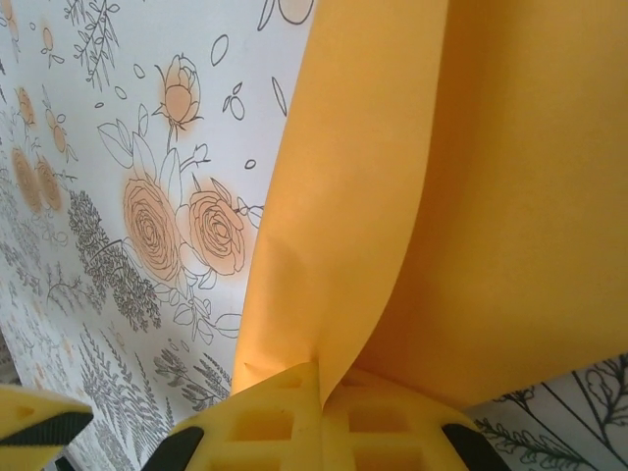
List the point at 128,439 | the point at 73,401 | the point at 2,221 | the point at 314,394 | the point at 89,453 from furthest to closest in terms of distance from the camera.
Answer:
the point at 89,453, the point at 2,221, the point at 128,439, the point at 73,401, the point at 314,394

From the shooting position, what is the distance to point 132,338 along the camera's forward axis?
185 mm

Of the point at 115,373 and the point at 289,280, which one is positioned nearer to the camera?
the point at 289,280

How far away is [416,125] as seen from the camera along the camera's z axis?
0.061 meters

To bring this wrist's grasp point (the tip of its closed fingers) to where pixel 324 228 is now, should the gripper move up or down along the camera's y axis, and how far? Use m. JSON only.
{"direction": "up", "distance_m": 0.037}

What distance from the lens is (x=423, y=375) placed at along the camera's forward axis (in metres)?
0.074

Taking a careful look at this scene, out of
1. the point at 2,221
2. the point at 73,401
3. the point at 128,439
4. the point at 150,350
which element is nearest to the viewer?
the point at 73,401

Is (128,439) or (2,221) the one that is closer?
(128,439)

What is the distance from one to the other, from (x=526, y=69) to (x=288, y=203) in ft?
0.153

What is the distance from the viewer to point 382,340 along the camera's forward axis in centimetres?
7.7

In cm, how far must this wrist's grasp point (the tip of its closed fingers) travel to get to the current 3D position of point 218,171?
6.1

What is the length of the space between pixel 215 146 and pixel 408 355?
0.070 metres

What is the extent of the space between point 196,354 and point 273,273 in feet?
0.253

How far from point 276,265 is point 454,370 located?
42 millimetres

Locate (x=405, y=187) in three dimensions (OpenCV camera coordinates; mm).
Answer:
(15, -8, 65)

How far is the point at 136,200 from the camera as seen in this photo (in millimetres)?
140

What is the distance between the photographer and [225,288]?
11.8cm

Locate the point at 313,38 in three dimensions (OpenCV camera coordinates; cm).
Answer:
(-0.1, -3.5, 6.8)

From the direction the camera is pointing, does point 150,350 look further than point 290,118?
Yes

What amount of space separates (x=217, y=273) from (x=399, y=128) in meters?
0.077

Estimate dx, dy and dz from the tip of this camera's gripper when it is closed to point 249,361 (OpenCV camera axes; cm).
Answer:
(-1.9, -0.2, 0.8)

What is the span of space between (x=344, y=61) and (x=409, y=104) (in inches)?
0.54

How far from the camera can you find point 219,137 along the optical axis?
0.326 ft

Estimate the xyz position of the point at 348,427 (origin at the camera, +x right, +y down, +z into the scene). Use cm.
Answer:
(0.5, 3.2, 6.3)

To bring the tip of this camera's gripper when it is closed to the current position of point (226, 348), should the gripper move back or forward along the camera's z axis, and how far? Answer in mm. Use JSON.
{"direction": "forward", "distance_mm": 36}

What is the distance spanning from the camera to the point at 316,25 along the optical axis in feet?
0.220

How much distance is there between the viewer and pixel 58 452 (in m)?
0.145
